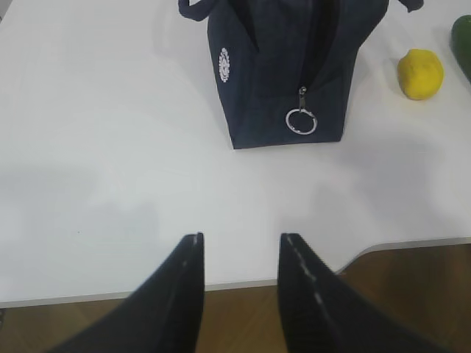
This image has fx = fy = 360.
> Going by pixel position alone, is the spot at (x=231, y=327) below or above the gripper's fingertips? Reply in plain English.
In the photo, the spot at (x=231, y=327) is below the gripper's fingertips.
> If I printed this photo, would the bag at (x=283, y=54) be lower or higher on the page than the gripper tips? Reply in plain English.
In the photo, the bag at (x=283, y=54) appears higher than the gripper tips.
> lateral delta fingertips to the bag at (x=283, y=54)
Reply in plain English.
From here, 3.7 cm right.
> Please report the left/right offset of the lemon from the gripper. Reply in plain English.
I'd say 21.4 cm right.
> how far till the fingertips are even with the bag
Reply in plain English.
Looks like 22.3 cm.
